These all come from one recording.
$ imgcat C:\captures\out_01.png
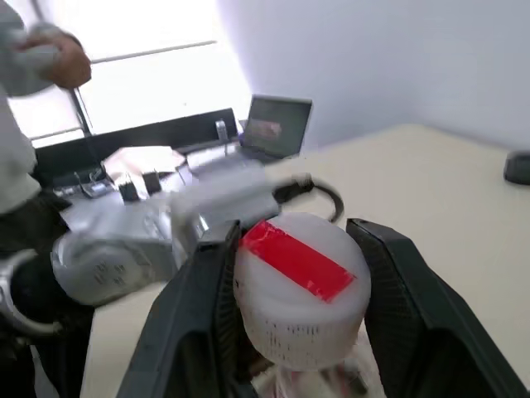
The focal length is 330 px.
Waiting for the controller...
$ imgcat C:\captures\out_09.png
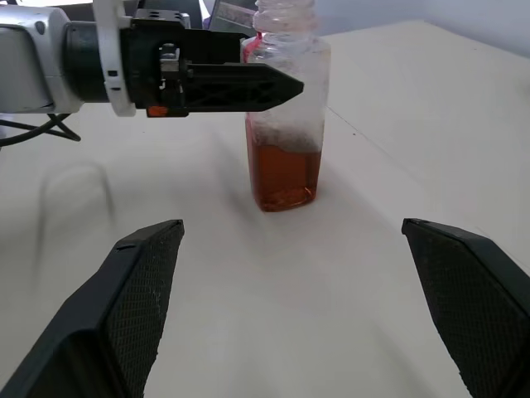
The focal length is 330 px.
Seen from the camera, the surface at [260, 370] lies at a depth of 19 cm.
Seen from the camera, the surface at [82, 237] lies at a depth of 27 cm.
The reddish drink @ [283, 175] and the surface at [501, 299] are 22 cm apart.
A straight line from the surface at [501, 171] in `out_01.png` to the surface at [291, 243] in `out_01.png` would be 65 cm long.
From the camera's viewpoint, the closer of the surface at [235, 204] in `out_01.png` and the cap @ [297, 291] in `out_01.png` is the cap @ [297, 291] in `out_01.png`.
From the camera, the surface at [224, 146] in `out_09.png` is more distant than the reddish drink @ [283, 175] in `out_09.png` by 10 cm.
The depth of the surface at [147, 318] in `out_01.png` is 6 cm.
